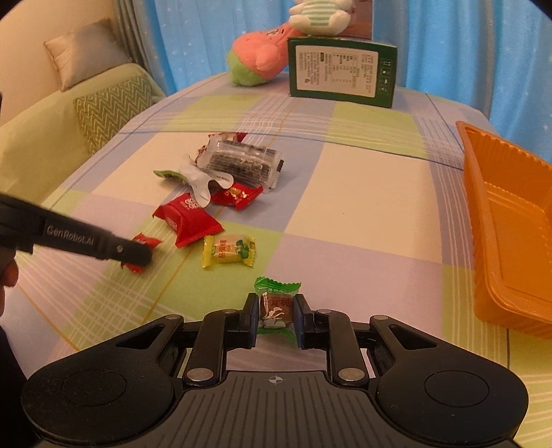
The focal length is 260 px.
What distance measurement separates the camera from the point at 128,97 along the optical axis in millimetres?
968

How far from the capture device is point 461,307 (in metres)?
0.166

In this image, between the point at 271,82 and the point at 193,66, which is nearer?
the point at 271,82

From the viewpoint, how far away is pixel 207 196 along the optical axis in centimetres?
24.1

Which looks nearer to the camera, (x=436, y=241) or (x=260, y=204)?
(x=436, y=241)

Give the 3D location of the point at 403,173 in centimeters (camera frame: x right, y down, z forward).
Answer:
(15.6, -8.0, 28.2)

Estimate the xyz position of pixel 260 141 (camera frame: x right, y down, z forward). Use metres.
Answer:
(-0.020, -0.135, 0.340)

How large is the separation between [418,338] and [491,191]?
31.6cm

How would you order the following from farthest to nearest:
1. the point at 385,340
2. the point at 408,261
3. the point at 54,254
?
the point at 54,254, the point at 408,261, the point at 385,340

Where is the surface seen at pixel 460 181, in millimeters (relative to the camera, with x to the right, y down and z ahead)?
(242, -75, 269)

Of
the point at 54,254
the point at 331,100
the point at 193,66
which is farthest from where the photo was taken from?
the point at 193,66

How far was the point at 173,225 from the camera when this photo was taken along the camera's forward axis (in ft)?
0.761

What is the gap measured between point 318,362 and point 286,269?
0.080 meters

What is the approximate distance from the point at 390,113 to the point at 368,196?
10.27 inches

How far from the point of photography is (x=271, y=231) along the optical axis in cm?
23.5

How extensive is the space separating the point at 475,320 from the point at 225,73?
0.854 m

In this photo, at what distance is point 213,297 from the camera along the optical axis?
0.194 meters

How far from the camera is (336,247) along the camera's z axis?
218 mm

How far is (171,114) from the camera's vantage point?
0.462m

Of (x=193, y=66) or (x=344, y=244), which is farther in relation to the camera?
(x=193, y=66)

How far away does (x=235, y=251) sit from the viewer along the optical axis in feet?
0.683

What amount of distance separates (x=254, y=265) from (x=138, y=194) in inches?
7.60

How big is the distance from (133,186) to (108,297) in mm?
170
